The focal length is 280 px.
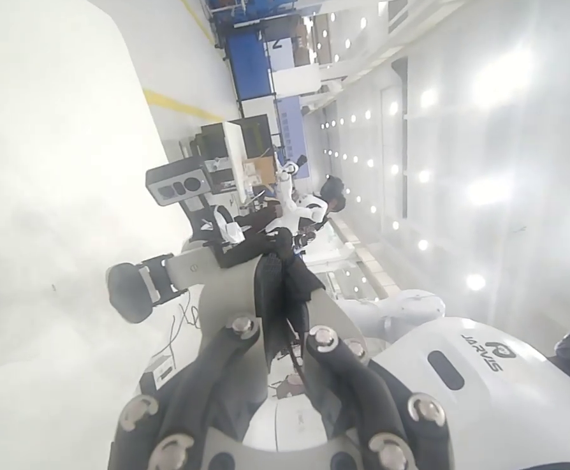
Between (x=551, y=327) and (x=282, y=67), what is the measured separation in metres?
6.465

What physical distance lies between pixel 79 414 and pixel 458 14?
20.816 feet

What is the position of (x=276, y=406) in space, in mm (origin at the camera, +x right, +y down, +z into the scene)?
(-14, 290, 447)

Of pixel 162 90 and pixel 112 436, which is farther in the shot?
pixel 162 90

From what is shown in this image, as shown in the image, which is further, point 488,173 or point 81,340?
point 488,173

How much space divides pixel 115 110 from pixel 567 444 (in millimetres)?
838

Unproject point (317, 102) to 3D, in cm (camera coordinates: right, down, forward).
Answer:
(73.3, -284.8, 662.0)

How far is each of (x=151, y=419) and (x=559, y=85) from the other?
5117 mm

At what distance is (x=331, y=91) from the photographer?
6.601m

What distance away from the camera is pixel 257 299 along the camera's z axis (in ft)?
0.347

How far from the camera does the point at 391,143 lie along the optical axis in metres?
6.396

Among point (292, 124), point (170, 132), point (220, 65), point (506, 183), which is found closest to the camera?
point (170, 132)

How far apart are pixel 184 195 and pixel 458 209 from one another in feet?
18.774

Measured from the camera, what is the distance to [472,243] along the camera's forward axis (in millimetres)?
4867

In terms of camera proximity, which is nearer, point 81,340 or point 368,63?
point 81,340

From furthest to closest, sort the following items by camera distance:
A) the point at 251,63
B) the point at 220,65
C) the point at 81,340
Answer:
the point at 251,63 → the point at 220,65 → the point at 81,340

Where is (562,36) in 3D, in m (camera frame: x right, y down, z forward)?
(3.198, -2.238, 3.487)

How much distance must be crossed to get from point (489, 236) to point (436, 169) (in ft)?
5.177

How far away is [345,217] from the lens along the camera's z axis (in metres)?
7.270

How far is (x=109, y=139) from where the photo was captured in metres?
0.546

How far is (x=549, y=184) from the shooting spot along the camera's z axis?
12.164 ft

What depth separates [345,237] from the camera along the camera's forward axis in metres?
7.006

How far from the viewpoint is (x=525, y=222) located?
403.1 cm
